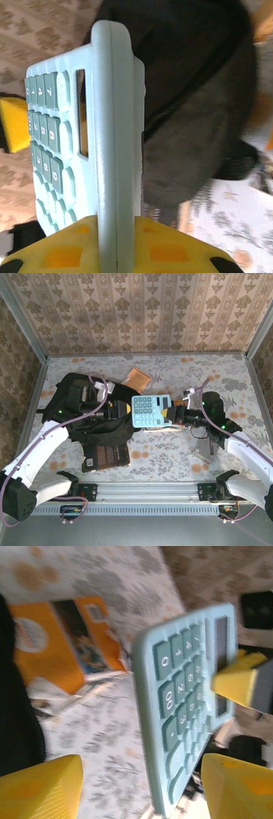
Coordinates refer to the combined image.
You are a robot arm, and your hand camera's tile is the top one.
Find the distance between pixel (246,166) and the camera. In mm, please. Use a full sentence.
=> The camera sees pixel (246,166) at a depth of 279mm.
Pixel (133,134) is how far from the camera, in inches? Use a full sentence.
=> The camera sees pixel (133,134) at a depth of 2.5in.
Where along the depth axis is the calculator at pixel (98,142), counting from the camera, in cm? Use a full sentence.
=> The depth of the calculator at pixel (98,142) is 6.0cm.
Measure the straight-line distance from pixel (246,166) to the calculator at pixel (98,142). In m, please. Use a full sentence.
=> The direct distance between pixel (246,166) and the calculator at pixel (98,142) works out to 0.255m.
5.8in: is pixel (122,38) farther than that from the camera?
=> No
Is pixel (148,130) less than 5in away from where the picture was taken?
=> No
